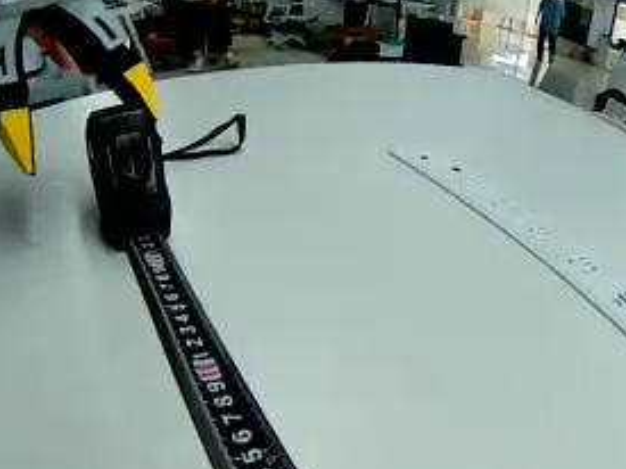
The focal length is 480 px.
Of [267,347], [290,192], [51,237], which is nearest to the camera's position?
[267,347]

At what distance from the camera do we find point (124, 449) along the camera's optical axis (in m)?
0.172

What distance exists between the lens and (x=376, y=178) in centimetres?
40.8

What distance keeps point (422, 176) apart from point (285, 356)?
9.97 inches

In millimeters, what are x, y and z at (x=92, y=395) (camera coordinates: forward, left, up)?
(196, 102, -69)

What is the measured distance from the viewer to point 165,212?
0.981 feet

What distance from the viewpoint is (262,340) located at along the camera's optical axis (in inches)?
9.18

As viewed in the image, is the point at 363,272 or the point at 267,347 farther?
the point at 363,272

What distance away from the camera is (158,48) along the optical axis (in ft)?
12.928

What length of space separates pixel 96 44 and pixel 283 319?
0.811 ft

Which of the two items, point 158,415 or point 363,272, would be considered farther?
point 363,272

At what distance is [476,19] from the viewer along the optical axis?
5.241m

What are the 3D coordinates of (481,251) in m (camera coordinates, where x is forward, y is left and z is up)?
(0.321, -0.116, -0.008)

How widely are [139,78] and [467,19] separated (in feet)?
19.322

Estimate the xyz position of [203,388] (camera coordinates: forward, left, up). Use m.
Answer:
(0.192, 0.046, -0.064)

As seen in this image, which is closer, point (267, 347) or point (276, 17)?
point (267, 347)

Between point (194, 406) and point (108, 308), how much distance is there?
0.094 meters

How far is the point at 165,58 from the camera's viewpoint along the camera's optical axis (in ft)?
13.171

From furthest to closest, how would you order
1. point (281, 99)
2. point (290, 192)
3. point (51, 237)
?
point (281, 99)
point (290, 192)
point (51, 237)

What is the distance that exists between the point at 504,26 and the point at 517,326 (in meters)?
6.042

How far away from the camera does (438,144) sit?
50.5 cm

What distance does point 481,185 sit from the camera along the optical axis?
420mm

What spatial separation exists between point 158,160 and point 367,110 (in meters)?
0.359
